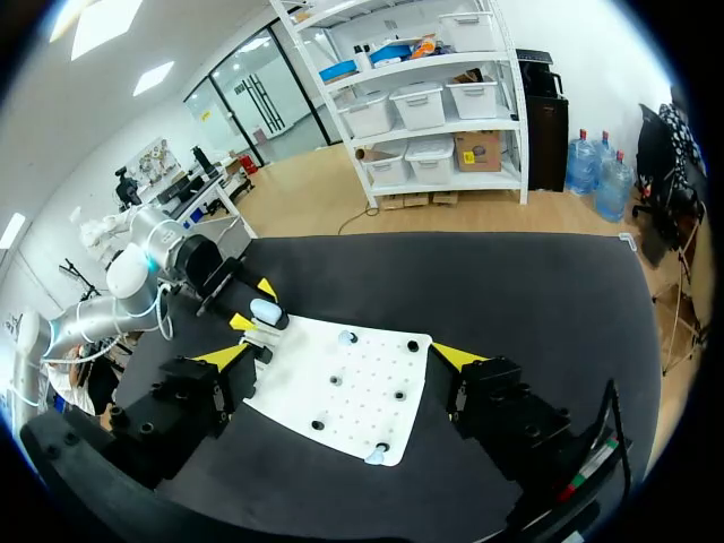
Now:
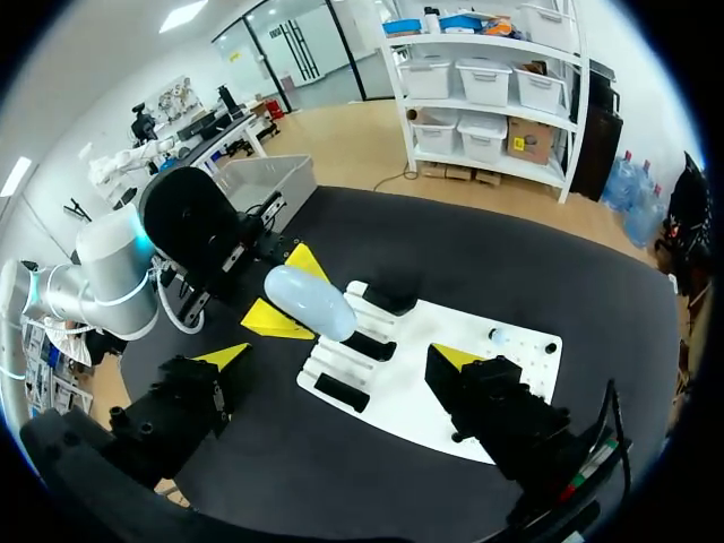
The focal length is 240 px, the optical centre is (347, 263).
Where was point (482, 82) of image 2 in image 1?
[416, 107]
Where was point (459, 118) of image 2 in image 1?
[407, 146]
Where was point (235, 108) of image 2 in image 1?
[210, 167]
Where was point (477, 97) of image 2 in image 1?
[416, 123]
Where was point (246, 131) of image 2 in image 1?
[218, 192]
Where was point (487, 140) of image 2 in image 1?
[434, 163]
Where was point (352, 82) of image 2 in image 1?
[316, 128]
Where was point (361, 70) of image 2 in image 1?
[322, 116]
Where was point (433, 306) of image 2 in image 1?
[308, 320]
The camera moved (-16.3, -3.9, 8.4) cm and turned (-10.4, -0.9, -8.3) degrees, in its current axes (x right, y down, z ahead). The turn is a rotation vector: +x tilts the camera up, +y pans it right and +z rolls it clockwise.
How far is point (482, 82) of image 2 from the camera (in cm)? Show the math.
Match in image 1: (416, 107)
Lens distortion: too large to triangulate
Depth ≈ 81.5 cm
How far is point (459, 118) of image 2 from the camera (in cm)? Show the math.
Match in image 1: (407, 146)
Lens distortion: too large to triangulate
Depth ≈ 126.1 cm
